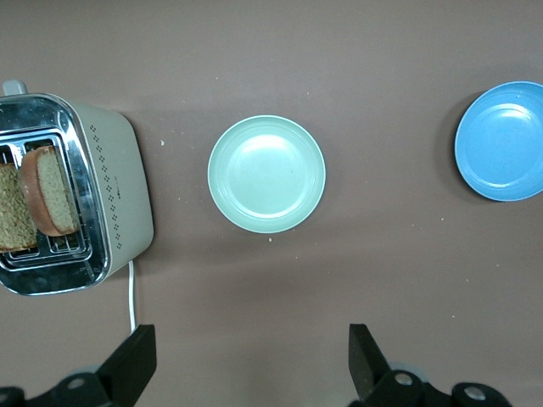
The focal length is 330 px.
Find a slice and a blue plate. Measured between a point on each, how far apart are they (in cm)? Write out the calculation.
Slice: pixel (49, 201), depth ~ 36.4 cm
Blue plate: pixel (498, 146), depth ~ 56.3 cm
Gap across the image ~ 64.6 cm
Depth gap = 56.3 - 36.4 = 19.9 cm
Straight-line distance = sqrt(gap across the image**2 + depth gap**2) = sqrt(64.6**2 + 19.9**2) = 67.6 cm
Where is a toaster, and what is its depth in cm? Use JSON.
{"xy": [93, 139], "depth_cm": 41.8}
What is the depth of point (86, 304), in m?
0.613
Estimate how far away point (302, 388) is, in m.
0.643
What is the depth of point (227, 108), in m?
0.560
